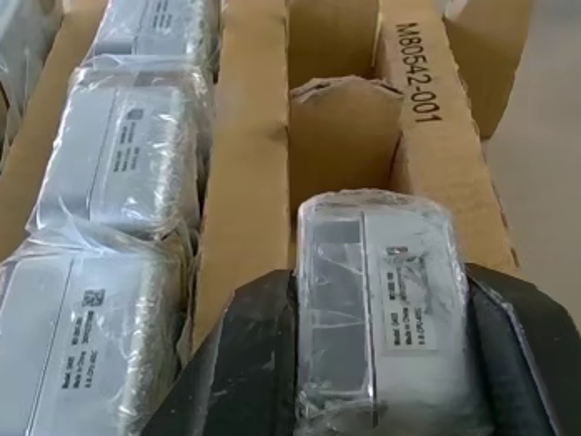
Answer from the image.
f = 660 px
camera to the spot at pixel [168, 165] distance pls
[1] 12 cm
[2] 24 cm
[3] 50 cm
[4] 6 cm
[1]
Find the distance between the spot at pixel [455, 7] and the camera.
[1] 18 cm
[2] 9 cm
[1]
Please report the distance between the lens and the spot at pixel [257, 410].
[1] 6 cm
[2] 4 cm
[3] 10 cm
[4] 17 cm
[1]
Which would the camera see as farther away: the spot at pixel [278, 177] or the spot at pixel [355, 346]?
[1] the spot at pixel [355, 346]
[2] the spot at pixel [278, 177]
[2]
Let me know the depth of the spot at pixel [448, 218].
[1] 9 cm
[2] 4 cm
[1]
How far does the spot at pixel [125, 77] lie from the point of view of this shot?
[1] 42 cm
[2] 8 cm
[3] 24 cm
[4] 14 cm
[4]
